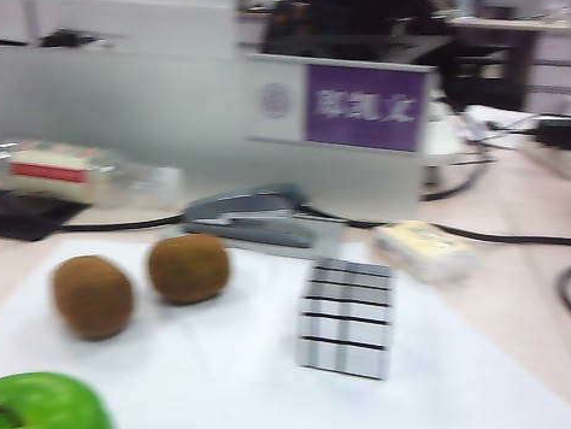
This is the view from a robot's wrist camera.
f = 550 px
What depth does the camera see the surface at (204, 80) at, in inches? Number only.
23.1
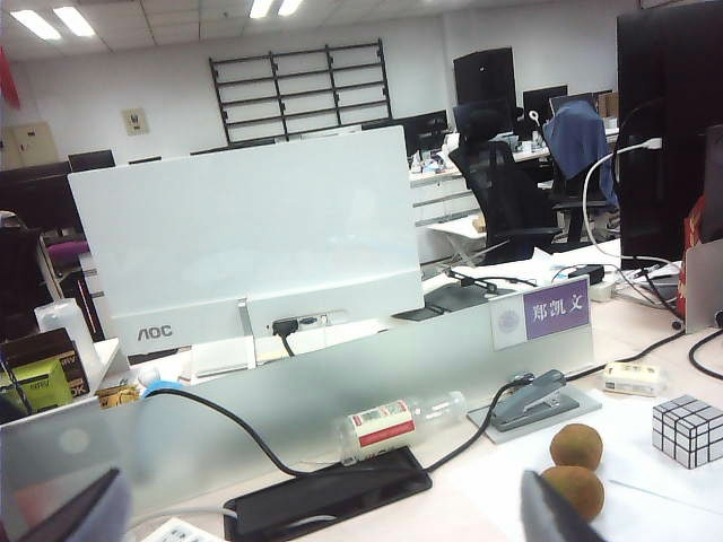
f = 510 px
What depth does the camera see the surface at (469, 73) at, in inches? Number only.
267.5
